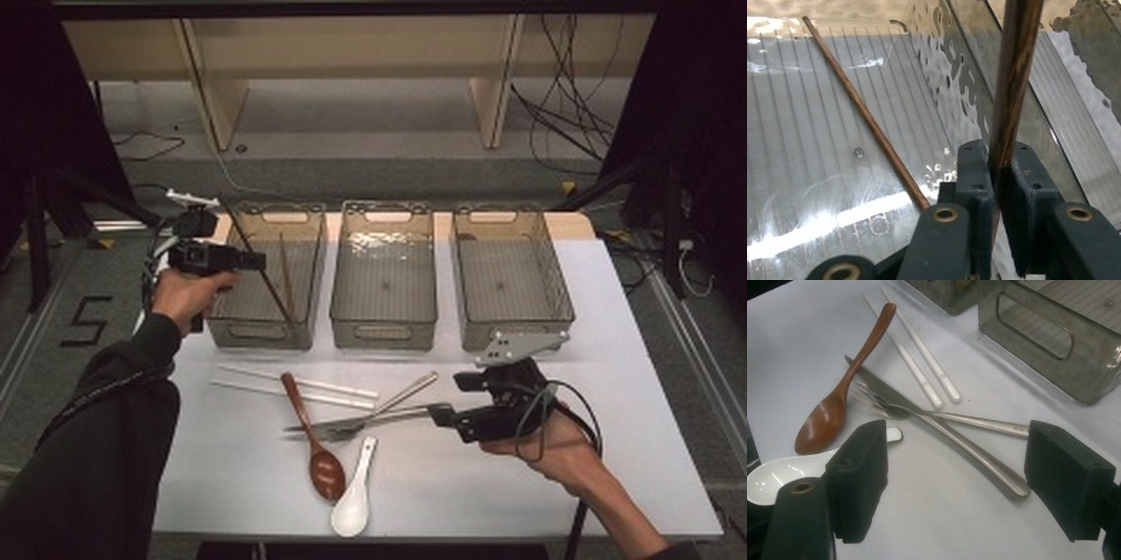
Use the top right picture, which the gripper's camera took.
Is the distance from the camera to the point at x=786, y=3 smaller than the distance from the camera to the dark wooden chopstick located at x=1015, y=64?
no
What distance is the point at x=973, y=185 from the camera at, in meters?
approx. 0.082 meters
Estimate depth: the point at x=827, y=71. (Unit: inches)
approx. 9.9 inches
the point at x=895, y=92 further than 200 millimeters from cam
yes
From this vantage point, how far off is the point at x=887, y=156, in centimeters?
approx. 23.6 centimeters
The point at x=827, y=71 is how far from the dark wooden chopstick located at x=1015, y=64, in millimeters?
approx. 213 millimeters
